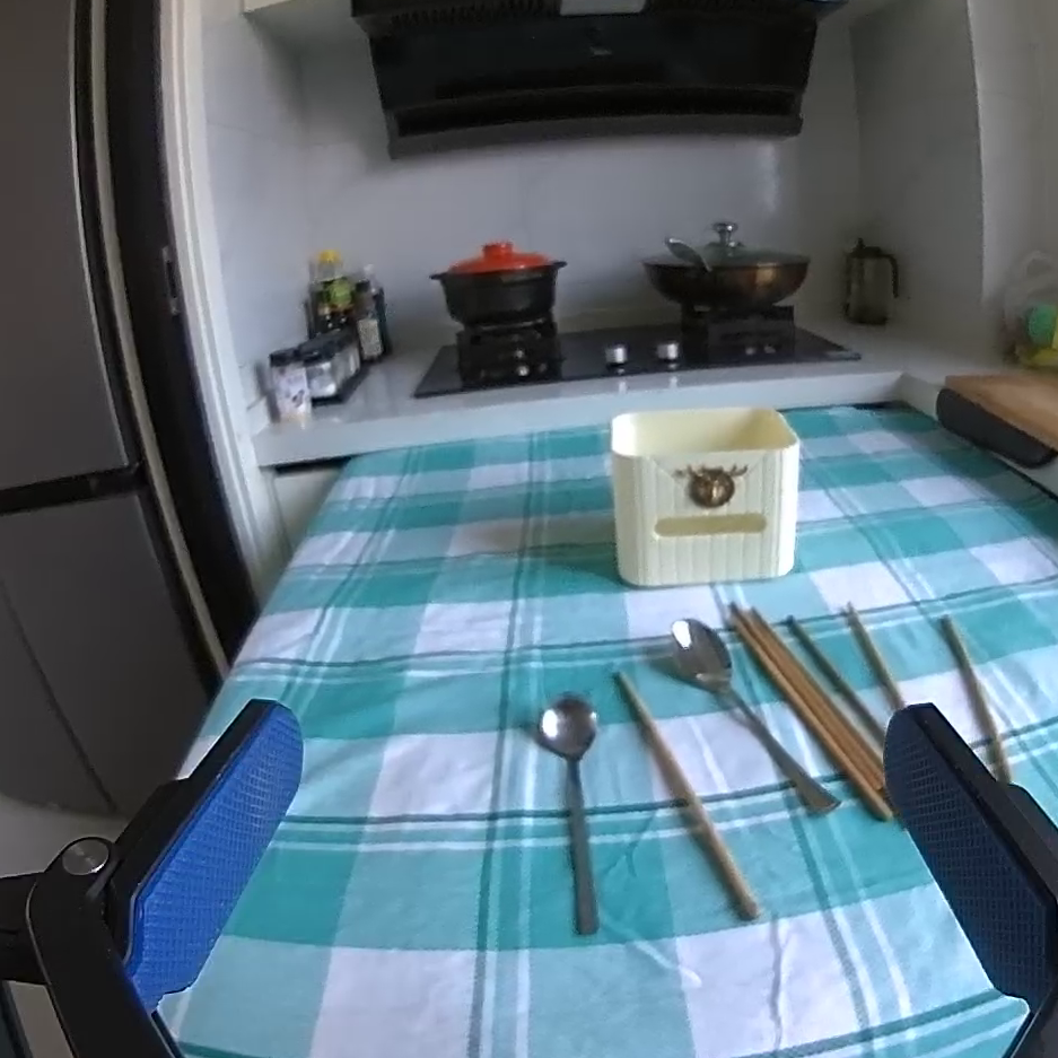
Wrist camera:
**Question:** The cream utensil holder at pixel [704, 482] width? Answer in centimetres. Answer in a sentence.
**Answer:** The real-world width of the cream utensil holder at pixel [704, 482] is close to 15.7 cm.

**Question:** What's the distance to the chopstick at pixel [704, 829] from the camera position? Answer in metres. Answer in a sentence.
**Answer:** Relative to the camera, the chopstick at pixel [704, 829] sits at a depth of 0.361 m.

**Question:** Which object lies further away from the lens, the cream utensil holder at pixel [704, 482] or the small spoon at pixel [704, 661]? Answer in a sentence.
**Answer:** Of the cream utensil holder at pixel [704, 482] and the small spoon at pixel [704, 661], the more distant from the viewpoint is the cream utensil holder.

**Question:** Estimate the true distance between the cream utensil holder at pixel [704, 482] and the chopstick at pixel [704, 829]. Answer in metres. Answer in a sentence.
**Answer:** Measured in 3D, the distance from the cream utensil holder at pixel [704, 482] to the chopstick at pixel [704, 829] is 0.293 m.

